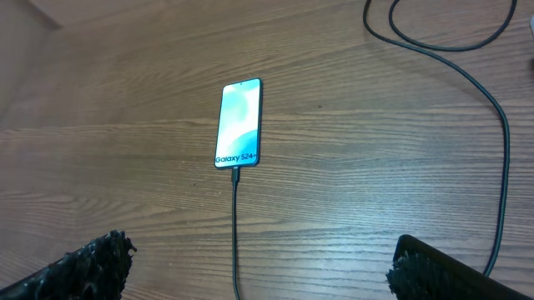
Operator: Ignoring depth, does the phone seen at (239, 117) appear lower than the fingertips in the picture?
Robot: No.
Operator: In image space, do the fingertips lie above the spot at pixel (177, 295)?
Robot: Yes.
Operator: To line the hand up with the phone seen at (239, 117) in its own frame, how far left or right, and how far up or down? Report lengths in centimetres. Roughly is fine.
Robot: You'd move 4 cm left and 7 cm down.
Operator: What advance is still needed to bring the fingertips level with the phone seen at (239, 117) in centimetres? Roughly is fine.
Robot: Around 36 cm forward.
